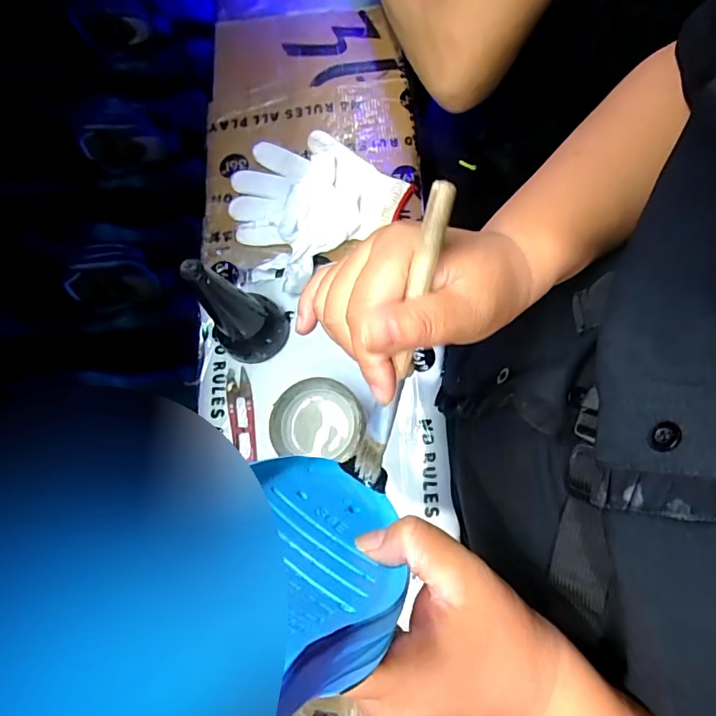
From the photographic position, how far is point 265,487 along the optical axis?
0.758 feet

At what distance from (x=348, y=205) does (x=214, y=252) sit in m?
0.157

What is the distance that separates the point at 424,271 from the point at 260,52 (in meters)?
0.563

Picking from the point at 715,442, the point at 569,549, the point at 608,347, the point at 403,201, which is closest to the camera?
the point at 715,442

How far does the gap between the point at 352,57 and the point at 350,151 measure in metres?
0.159

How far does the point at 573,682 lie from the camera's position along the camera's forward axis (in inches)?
7.96

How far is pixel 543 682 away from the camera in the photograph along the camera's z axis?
0.652 feet

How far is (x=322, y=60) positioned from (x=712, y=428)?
627 millimetres

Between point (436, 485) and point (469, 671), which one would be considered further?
point (436, 485)

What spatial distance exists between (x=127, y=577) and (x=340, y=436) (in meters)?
0.289

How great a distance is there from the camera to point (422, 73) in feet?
1.559

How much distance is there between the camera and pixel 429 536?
212 millimetres

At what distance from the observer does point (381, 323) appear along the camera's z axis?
0.617 feet

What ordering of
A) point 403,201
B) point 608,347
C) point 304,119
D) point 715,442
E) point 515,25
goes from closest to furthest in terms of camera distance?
point 715,442
point 608,347
point 515,25
point 403,201
point 304,119

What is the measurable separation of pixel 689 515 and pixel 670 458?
2.2cm

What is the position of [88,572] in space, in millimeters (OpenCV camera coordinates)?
(-78, 64, 149)

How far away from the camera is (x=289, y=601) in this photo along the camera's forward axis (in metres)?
0.163

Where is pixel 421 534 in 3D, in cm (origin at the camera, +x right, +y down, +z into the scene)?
(3.0, 8.1, 21.1)

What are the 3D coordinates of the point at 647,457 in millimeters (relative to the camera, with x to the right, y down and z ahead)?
(111, 38, 166)

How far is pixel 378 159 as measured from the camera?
55.5 centimetres

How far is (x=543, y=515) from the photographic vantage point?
0.858ft

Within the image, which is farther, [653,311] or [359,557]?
[359,557]

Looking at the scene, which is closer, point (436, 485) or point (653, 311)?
point (653, 311)
